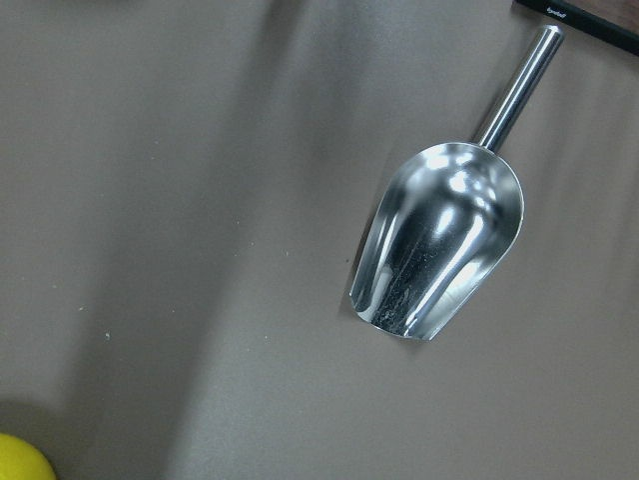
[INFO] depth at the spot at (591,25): 0.36 m.
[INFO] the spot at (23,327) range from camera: 0.33 m.
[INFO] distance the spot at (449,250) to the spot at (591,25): 0.22 m.
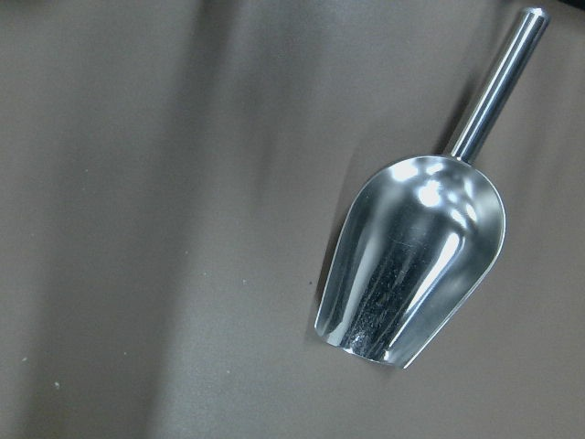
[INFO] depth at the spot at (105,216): 0.28 m.
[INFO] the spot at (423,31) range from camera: 0.29 m.
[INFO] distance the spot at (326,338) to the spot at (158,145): 0.17 m.
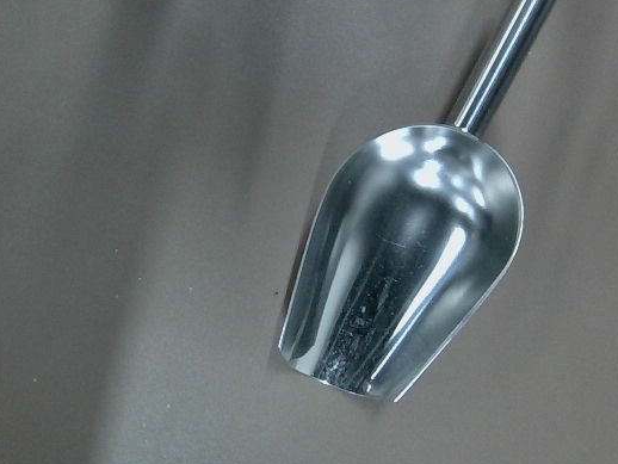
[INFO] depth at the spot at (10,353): 0.28 m.
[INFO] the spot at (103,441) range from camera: 0.29 m.
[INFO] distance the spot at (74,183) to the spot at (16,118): 0.04 m.
